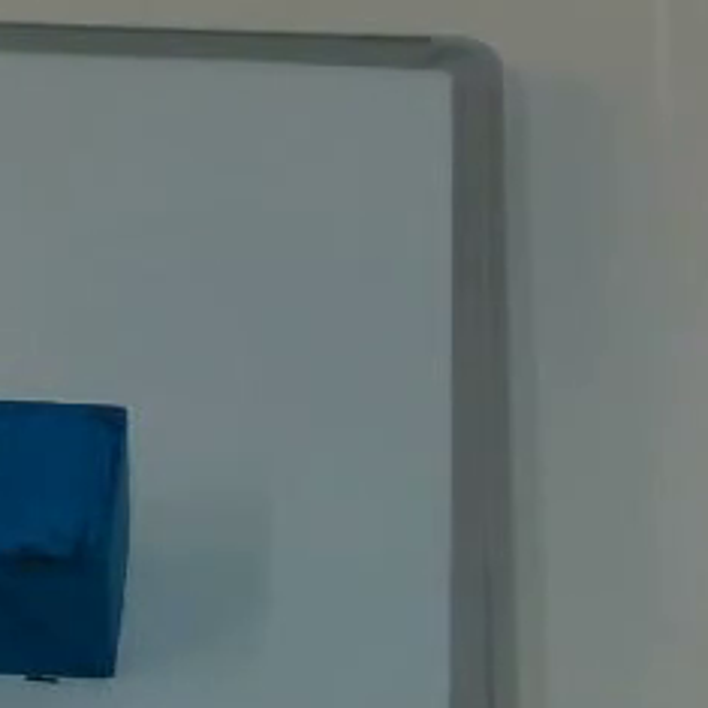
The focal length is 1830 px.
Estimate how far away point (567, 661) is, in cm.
46.6
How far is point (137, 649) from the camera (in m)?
0.466
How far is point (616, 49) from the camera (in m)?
0.629
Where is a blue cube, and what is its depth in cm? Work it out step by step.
Location: (22, 510)
Edges: (10, 672), (25, 401)
Apparent size = sqrt((25 - 10)^2 + (672 - 401)^2) = 271 px
Actual size ≈ 6.7 cm
Depth = focal length * actual size / apparent size = 1830 * 6.7 / 271 = 45.2 cm
